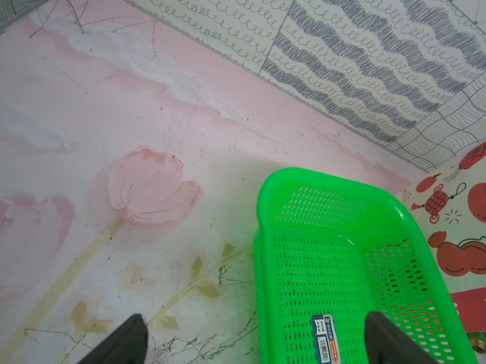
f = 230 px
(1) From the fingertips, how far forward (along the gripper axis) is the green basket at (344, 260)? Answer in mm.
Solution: 224
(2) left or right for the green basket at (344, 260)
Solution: right
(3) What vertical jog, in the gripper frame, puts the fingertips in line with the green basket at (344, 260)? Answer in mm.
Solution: down by 165
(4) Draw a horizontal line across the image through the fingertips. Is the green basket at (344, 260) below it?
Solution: no
